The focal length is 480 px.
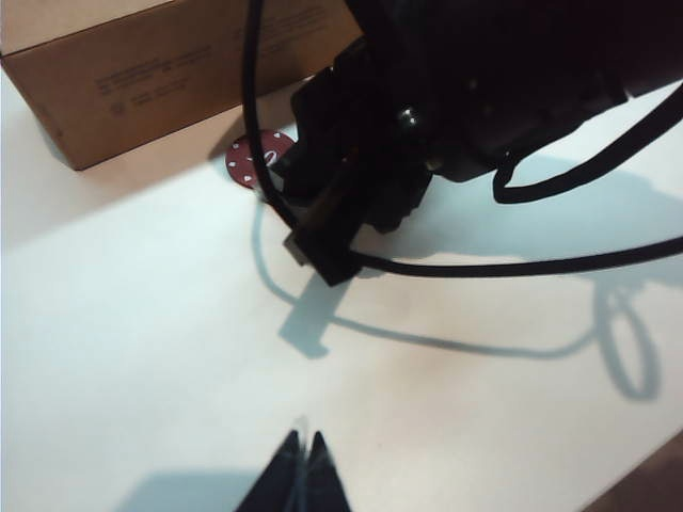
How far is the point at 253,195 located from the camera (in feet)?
0.791

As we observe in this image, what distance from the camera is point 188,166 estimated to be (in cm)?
24.8

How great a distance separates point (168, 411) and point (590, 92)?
18.1cm

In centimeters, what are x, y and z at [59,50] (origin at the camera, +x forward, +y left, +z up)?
(19.8, 11.9, 8.4)

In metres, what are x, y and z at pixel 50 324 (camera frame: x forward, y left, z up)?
(0.205, 0.126, -0.028)

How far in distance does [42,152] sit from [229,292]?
131 mm

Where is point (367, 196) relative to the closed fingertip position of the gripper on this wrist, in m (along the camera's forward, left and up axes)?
(0.047, -0.014, 0.056)

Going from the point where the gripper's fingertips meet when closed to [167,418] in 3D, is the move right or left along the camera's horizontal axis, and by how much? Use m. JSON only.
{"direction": "left", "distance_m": 0.062}

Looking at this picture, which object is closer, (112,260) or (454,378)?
(454,378)

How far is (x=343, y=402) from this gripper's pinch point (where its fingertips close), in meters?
0.100

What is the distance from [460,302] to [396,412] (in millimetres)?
57

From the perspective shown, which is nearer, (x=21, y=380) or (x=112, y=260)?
(x=21, y=380)

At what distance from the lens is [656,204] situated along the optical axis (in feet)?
0.808

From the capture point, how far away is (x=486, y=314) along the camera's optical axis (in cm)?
21.4

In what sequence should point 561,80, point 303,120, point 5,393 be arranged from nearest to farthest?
1. point 561,80
2. point 303,120
3. point 5,393

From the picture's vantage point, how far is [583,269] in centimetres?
22.4

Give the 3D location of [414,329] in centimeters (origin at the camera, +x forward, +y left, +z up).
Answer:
(20.9, -2.8, -3.1)

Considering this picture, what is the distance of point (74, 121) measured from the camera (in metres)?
0.224

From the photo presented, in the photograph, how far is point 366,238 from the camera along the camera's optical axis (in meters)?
0.231

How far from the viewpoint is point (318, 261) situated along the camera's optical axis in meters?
0.128

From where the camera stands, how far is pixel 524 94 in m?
0.135

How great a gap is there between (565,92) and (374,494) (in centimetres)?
14.7

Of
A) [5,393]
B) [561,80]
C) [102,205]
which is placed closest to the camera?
[561,80]

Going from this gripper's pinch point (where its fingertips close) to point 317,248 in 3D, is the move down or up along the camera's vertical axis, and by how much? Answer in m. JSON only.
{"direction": "up", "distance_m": 0.040}

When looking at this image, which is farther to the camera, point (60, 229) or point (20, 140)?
point (20, 140)

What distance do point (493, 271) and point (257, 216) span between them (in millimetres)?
115
